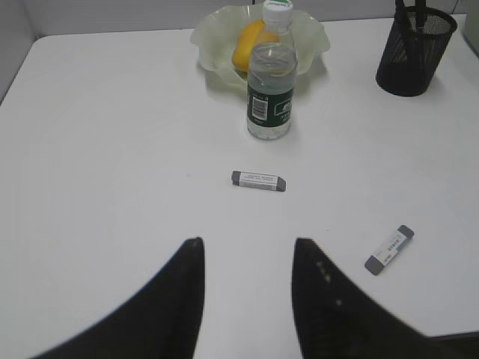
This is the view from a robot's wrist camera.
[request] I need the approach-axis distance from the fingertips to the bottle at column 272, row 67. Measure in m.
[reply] 0.326 m.
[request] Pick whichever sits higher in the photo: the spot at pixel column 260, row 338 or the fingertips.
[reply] The fingertips.
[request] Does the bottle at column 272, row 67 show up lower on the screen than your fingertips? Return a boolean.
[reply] False.
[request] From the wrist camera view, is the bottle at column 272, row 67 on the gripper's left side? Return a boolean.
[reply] False
